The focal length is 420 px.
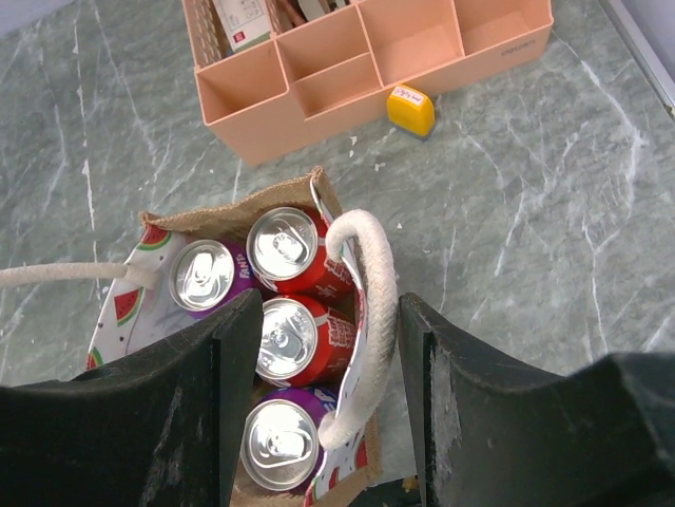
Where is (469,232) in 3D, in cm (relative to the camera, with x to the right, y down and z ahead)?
(11.4, -1.6, 38.1)

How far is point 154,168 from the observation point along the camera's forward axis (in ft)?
1.594

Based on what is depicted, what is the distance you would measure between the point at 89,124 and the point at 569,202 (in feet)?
1.857

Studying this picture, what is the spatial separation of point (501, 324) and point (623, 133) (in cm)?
20.7

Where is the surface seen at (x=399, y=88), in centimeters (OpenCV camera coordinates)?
(4.9, -14.8, 37.7)

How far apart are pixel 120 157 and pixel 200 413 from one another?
0.499 m

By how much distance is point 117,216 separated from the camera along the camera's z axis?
48.1 centimetres

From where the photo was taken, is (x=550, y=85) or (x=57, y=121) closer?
(x=550, y=85)

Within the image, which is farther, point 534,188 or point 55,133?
point 55,133

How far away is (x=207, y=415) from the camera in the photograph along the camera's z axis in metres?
0.095

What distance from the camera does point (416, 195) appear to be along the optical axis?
402 millimetres

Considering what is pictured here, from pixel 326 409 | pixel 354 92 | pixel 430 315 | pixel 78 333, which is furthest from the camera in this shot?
pixel 78 333

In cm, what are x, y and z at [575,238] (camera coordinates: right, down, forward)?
(20.0, -1.1, 35.9)

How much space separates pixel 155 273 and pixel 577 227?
0.349 m

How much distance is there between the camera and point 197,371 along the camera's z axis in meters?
0.089

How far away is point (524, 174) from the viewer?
382 millimetres

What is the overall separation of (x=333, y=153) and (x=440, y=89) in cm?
12.5

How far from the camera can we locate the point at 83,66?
55.7 cm

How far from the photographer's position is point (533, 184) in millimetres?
379

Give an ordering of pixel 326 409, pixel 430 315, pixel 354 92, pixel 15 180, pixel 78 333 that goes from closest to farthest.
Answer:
pixel 430 315 < pixel 326 409 < pixel 354 92 < pixel 78 333 < pixel 15 180

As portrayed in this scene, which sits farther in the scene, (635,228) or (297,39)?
(297,39)

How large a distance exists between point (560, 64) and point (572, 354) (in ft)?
0.901

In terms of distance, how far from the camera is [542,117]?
0.392 m
